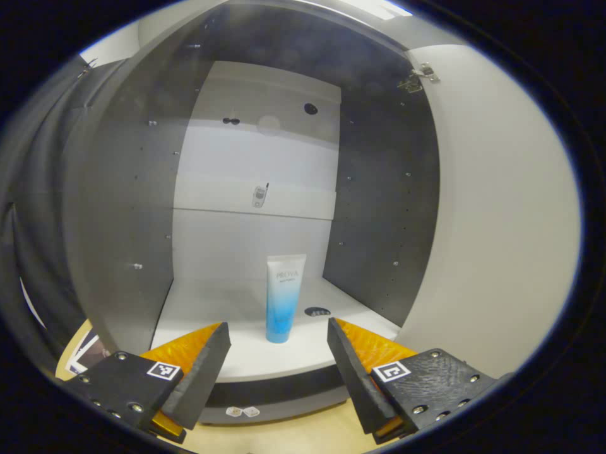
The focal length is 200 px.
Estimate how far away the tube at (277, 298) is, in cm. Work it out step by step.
Real size: about 4.0 cm
Edge pixels: (266, 298), (298, 299)
Apparent size = sqrt((298 - 266)^2 + (299 - 298)^2) = 32 px
Depth = focal length * real size / apparent size = 200 * 4.0 / 32 = 25.0 cm
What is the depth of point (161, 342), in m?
0.194
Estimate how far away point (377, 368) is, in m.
0.064
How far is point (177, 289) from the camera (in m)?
0.360
